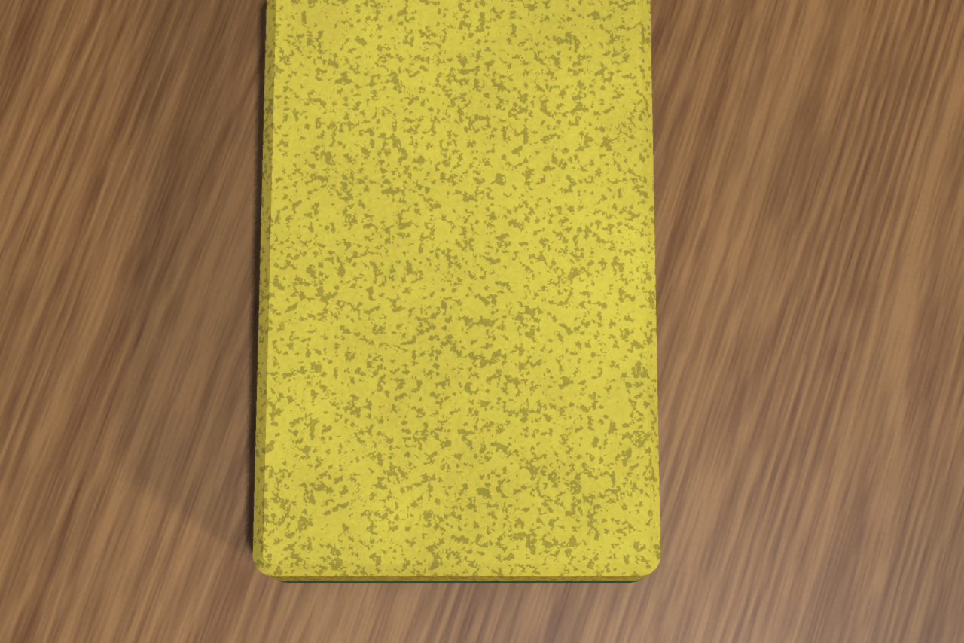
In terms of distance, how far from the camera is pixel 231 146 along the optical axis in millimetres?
349

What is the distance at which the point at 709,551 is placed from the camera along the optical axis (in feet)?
1.093

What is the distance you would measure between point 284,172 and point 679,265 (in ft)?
0.257

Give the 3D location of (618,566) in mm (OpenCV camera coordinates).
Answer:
(23, 42, 307)

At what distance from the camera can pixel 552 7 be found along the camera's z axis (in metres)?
0.326

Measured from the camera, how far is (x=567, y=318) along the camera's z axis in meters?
0.315

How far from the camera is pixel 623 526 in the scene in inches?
12.13

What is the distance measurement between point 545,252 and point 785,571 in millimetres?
75

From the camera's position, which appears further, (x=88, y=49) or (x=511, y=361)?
(x=88, y=49)

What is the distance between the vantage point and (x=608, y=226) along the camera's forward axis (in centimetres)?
31.8

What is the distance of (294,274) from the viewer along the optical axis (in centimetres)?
31.7

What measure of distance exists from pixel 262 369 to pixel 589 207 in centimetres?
6.5

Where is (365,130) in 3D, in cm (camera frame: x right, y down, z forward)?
(-2.1, -3.4, 32.2)

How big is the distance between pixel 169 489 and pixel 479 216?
3.09 inches

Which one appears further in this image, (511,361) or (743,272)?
(743,272)

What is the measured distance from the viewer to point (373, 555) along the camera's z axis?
30.7 cm

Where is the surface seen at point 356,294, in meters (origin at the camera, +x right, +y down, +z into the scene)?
(-0.022, -0.005, 0.316)

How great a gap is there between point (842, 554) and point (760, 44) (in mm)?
100

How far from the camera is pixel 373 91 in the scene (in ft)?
1.061

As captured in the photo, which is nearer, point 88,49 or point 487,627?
point 487,627

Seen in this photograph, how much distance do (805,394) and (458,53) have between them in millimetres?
91
